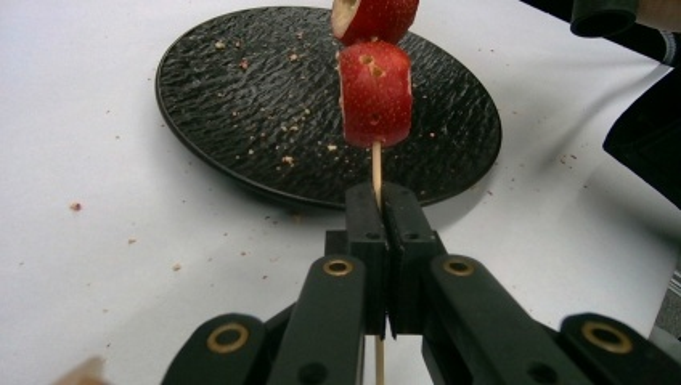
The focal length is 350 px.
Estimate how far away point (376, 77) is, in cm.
9.2
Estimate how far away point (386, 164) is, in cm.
19.0
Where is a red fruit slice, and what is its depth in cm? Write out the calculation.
Location: (375, 64)
Opposite edges: (373, 42), (377, 139)
Size in the image = sqrt((377 - 373)^2 + (139 - 42)^2) = 97 px
Real size ≈ 2.6 cm
Depth = focal length * real size / size in the image = 350 * 2.6 / 97 = 9.4 cm
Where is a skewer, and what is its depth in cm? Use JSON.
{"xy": [376, 188], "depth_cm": 10.7}
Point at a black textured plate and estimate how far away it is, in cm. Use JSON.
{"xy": [246, 77], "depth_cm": 22.2}
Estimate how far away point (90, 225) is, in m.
0.15
